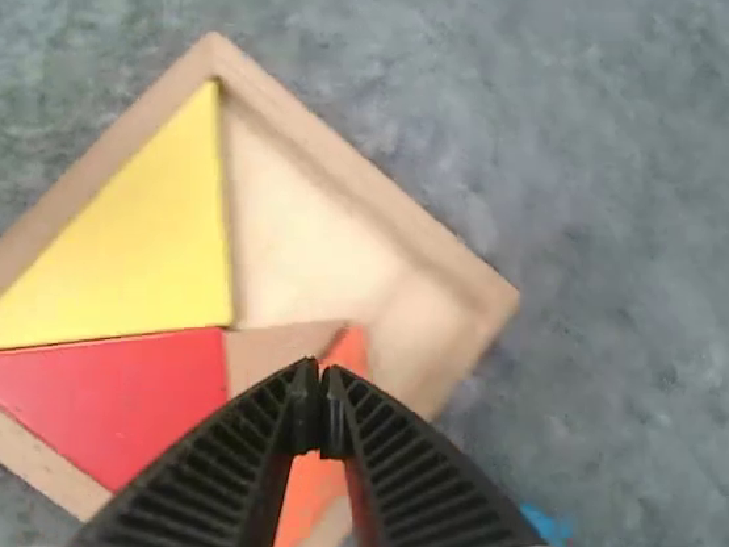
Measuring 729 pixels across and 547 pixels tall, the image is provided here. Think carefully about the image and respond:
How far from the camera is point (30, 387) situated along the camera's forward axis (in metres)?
0.152

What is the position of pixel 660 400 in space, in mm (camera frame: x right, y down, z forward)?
(97, 42, 201)

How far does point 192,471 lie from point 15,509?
9.7 cm

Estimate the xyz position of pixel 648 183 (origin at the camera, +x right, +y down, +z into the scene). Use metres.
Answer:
(0.096, -0.031, 0.207)

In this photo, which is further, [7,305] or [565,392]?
[565,392]

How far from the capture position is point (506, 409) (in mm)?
189

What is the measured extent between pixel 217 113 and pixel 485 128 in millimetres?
85

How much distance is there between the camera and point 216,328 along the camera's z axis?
165 millimetres

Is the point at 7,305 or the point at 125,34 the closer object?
the point at 7,305

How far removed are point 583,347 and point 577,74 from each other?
0.301 ft

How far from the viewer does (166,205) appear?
164 mm

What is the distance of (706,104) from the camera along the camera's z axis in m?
0.215

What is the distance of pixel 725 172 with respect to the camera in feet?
0.703

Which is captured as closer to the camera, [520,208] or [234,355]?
[234,355]

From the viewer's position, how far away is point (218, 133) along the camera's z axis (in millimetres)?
170

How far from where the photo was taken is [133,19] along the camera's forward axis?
0.573 ft

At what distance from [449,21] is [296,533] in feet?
0.535
